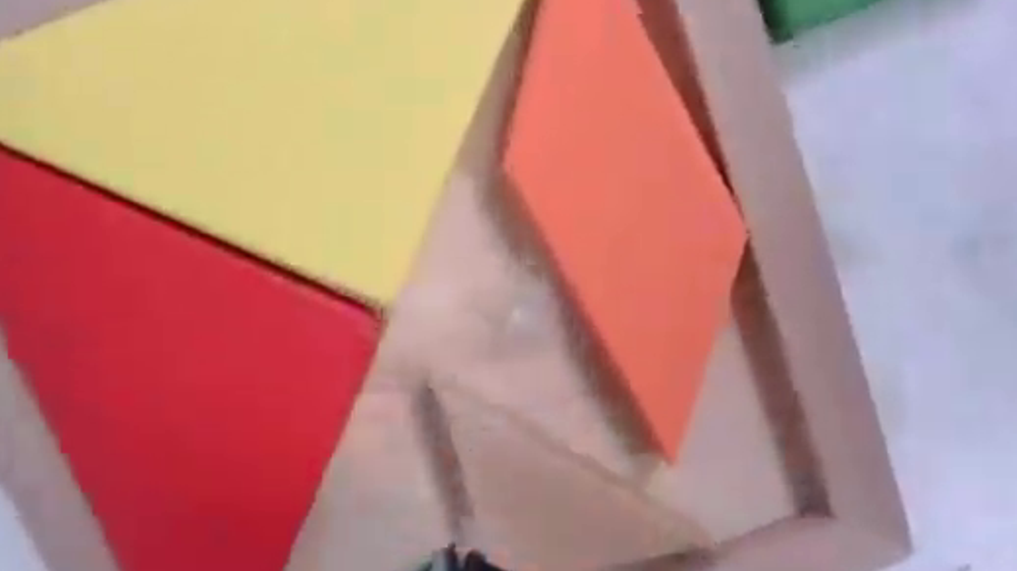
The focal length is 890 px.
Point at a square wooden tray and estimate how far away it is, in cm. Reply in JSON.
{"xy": [829, 466], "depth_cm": 12.8}
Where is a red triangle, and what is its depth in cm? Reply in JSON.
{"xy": [160, 385], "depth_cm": 12.0}
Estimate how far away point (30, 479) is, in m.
0.12
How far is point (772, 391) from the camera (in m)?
0.13
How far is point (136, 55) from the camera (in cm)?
11.0
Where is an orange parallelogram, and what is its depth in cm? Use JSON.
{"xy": [627, 208], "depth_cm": 11.8}
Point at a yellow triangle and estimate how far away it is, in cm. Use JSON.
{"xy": [277, 89], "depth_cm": 11.1}
